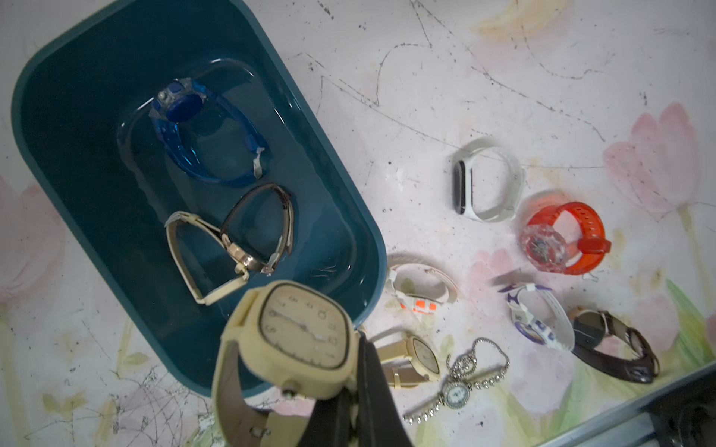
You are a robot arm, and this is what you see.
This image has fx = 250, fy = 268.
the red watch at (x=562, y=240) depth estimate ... 8.4 inches
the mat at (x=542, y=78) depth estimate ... 9.5 inches
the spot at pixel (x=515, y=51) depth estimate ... 9.4 inches
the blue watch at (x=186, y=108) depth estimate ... 7.7 inches
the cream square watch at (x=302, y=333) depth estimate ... 2.8 inches
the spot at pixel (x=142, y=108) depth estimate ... 8.3 inches
